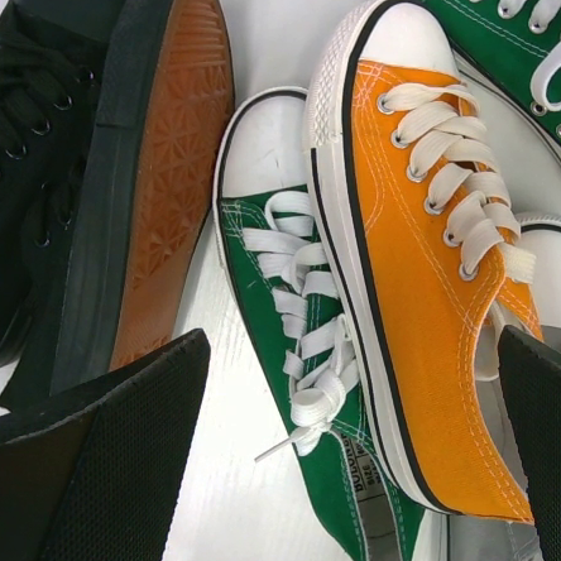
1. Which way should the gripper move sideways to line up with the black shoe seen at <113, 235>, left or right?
Left.
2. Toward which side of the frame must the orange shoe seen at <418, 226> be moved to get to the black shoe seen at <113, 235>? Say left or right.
Left.
